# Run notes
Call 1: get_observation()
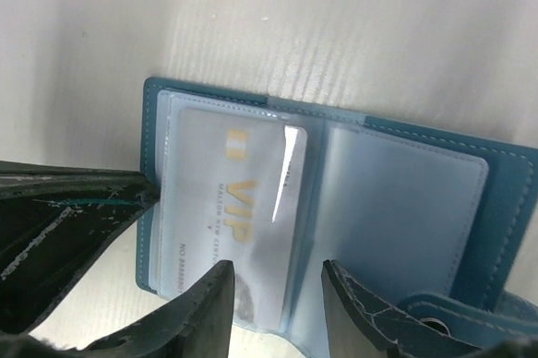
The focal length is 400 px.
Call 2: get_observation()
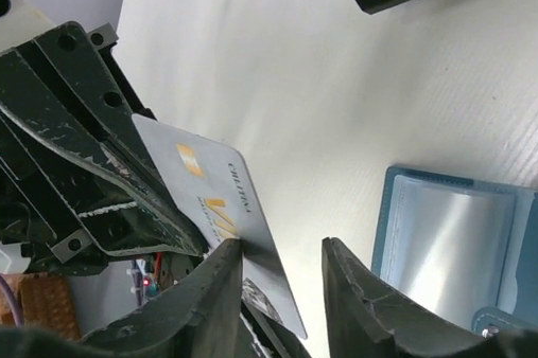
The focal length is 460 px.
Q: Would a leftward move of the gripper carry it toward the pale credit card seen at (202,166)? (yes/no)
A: yes
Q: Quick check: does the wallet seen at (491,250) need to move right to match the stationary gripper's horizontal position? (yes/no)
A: no
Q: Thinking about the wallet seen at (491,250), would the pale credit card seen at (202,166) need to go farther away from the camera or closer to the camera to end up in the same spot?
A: farther
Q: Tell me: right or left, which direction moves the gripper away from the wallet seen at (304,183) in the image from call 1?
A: left
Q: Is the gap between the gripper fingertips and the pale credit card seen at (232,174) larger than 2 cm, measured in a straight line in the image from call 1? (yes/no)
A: yes
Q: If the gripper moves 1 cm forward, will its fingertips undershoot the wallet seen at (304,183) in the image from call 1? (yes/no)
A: yes
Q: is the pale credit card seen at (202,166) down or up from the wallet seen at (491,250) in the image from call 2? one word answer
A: up
